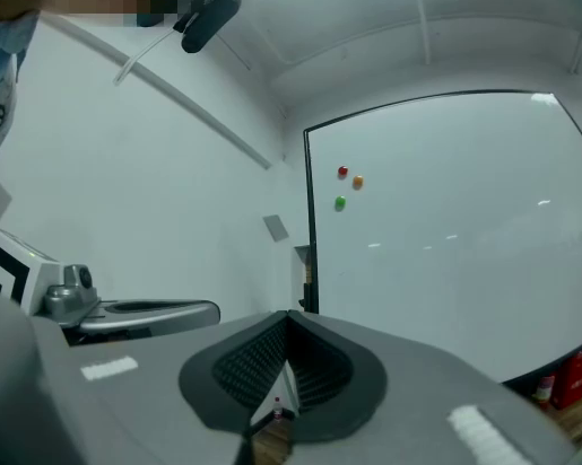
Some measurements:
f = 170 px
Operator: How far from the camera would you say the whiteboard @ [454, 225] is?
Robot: about 12.3 in
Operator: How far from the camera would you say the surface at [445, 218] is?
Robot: about 12.8 in
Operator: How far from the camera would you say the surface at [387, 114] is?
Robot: about 18.1 in
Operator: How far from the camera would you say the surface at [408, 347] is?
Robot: about 2.1 in
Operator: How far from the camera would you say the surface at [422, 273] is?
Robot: about 13.1 in
